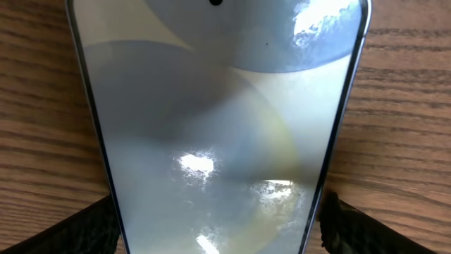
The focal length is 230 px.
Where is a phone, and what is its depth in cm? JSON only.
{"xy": [218, 76], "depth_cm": 6.2}
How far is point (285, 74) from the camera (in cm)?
6.0
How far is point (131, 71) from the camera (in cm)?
6.2
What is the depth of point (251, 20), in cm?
5.5
